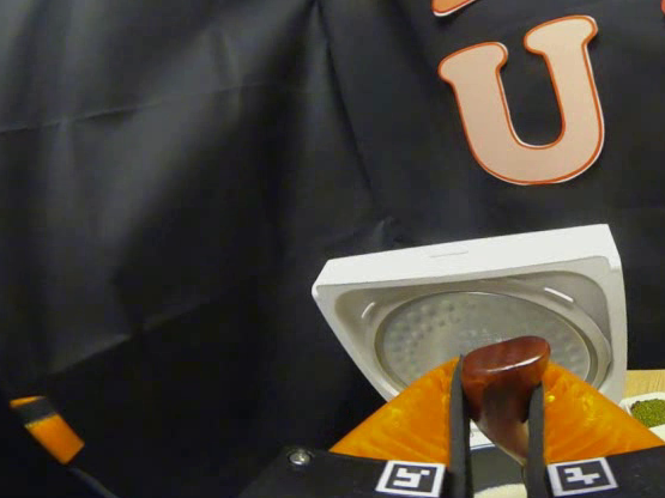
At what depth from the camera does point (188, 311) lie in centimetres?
79.0

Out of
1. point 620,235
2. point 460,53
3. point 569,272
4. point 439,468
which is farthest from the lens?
point 460,53

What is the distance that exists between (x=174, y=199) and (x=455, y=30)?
0.685 metres

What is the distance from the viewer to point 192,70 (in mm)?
740

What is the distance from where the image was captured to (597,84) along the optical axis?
1.465 ft

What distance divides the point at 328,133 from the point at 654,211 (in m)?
0.762

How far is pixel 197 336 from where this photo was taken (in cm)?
80.1

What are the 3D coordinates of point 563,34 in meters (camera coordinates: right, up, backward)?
(0.349, 0.401, -0.451)

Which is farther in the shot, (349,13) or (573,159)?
(349,13)

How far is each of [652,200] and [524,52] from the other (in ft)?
1.242

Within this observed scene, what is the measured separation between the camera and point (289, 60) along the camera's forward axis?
0.875 metres

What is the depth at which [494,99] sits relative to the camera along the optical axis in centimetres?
61.1

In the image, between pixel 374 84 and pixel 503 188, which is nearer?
pixel 503 188

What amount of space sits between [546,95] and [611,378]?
54.8cm

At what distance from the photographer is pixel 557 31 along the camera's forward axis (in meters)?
0.457

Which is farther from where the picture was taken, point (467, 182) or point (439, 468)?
point (467, 182)

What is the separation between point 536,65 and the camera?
0.527 meters

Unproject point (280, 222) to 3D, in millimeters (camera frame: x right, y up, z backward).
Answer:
(-127, 68, -935)

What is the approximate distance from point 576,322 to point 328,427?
994 mm

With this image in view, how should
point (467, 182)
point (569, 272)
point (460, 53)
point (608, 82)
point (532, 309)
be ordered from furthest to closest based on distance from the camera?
1. point (467, 182)
2. point (460, 53)
3. point (608, 82)
4. point (532, 309)
5. point (569, 272)

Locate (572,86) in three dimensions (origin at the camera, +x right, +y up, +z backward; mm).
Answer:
(373, 300, -482)

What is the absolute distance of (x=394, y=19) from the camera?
2.314 ft

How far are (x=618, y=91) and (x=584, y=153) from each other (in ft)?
0.451
